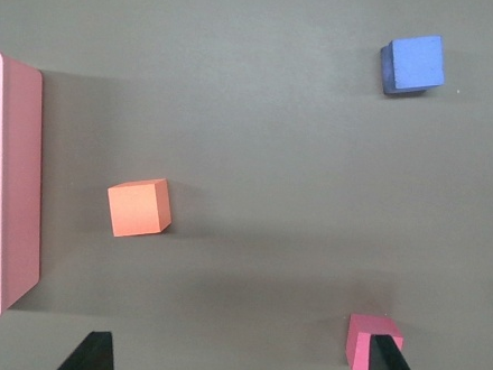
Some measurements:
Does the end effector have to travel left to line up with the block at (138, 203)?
yes
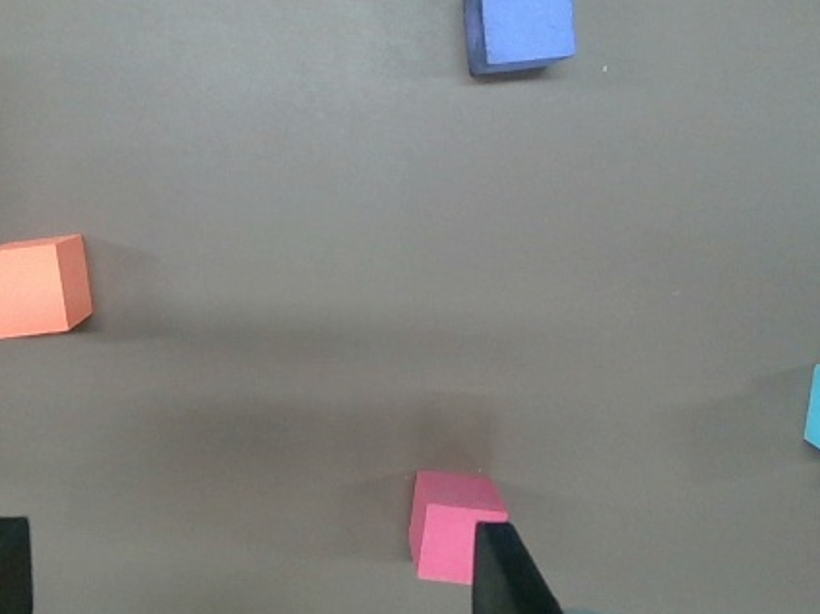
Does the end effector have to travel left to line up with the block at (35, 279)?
yes
